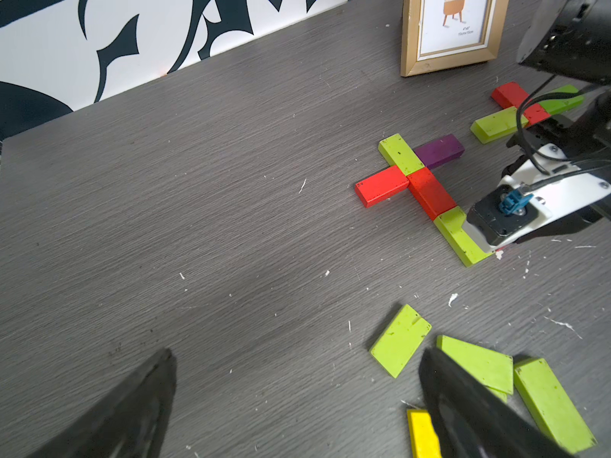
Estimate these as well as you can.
Counting only the direction the gripper points, the lime green block seen at (x=558, y=418) is ahead of the jaw tips by 2.2 in.
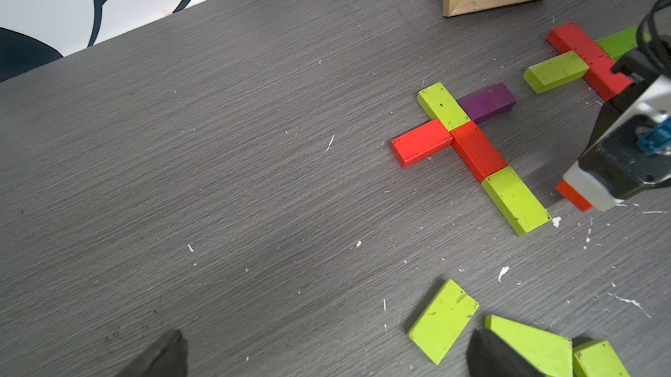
Counting only the direction the gripper points, the purple arm block seen at (x=490, y=101) is ahead of the jaw tips by 10.7 in.
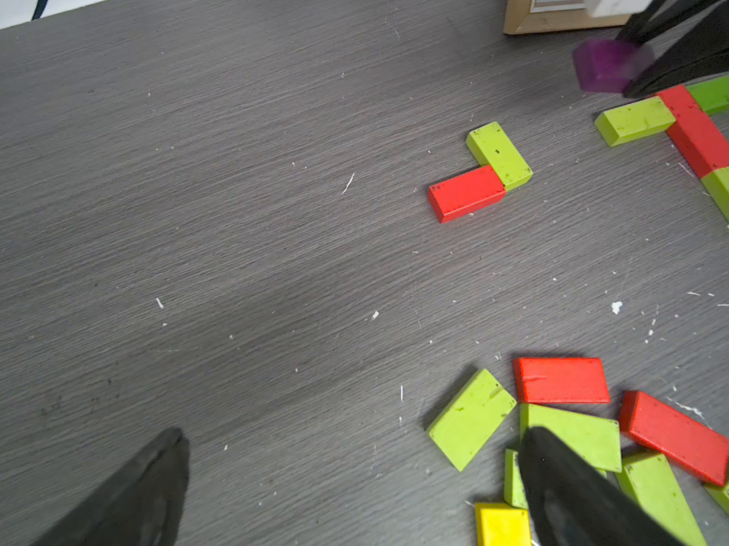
Counting only the direction the gripper points, the red block seen at (x=660, y=428) is ahead of the jaw tips by 3.8 in.
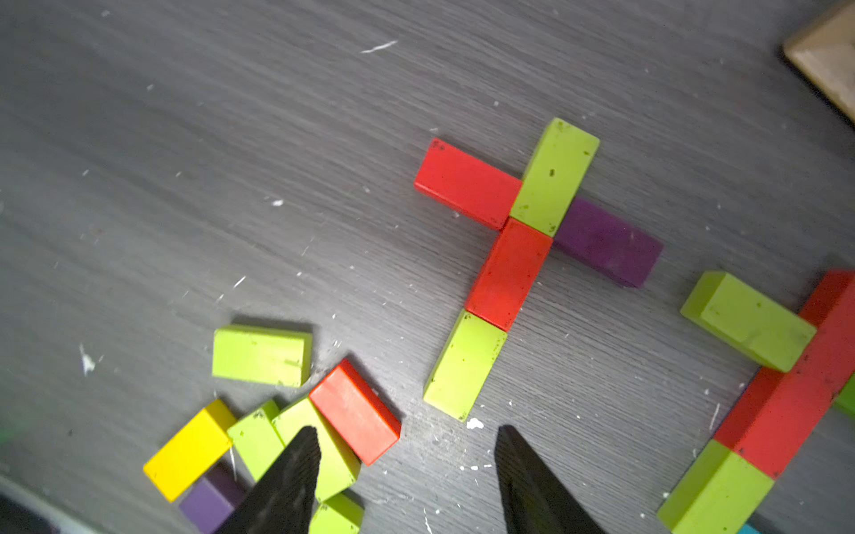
Counting only the direction the gripper points, the lime green block seen at (x=722, y=488) is ahead of the jaw tips by 1.7 in.
